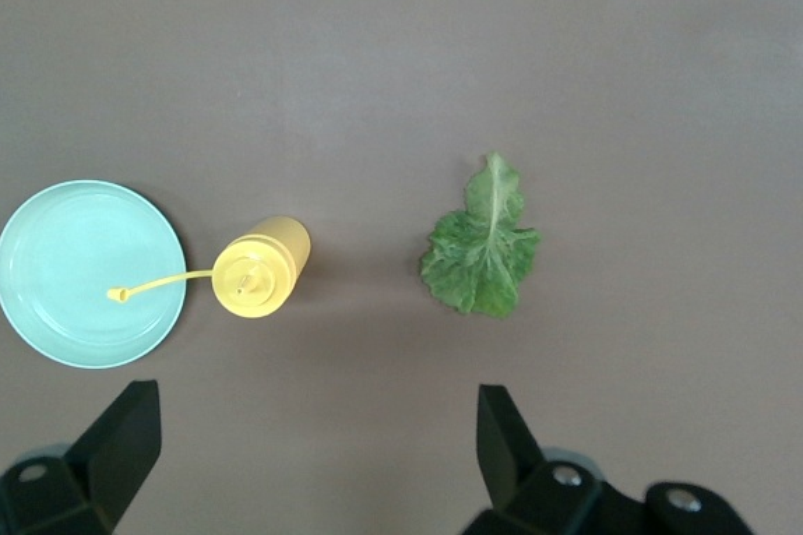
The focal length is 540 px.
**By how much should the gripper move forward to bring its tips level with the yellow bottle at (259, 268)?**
About 24.7 centimetres.

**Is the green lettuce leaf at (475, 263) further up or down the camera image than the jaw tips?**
Up.

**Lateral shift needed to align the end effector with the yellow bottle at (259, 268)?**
Left by 6.3 centimetres.

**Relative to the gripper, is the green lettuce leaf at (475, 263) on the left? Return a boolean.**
False

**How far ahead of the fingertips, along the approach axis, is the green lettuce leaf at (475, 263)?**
About 39.5 centimetres.

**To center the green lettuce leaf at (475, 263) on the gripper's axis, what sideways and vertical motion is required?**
Right by 13.5 centimetres, down by 5.0 centimetres.

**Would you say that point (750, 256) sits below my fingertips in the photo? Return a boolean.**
False.

